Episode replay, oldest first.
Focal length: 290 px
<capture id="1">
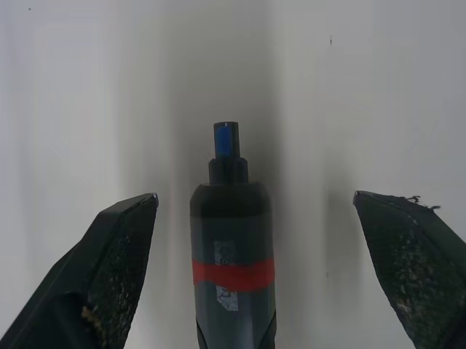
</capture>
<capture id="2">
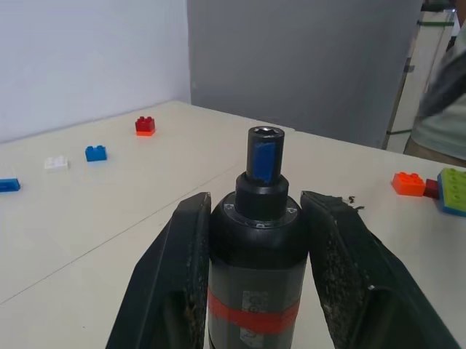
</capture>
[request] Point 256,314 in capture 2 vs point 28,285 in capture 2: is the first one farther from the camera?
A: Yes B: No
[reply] B: No
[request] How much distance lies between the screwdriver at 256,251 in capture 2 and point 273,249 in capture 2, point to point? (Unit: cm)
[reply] 0.5 centimeters
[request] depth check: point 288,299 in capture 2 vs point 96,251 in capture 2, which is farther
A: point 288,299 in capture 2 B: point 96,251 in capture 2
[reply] B: point 96,251 in capture 2
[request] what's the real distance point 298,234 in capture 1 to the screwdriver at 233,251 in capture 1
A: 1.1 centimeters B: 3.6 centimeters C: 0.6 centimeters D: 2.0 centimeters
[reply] B: 3.6 centimeters
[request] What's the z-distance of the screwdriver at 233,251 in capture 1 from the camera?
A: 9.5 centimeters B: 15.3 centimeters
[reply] A: 9.5 centimeters
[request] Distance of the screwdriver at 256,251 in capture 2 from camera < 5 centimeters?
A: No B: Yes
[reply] A: No
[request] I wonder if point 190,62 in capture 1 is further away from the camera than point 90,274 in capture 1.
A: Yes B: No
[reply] A: Yes
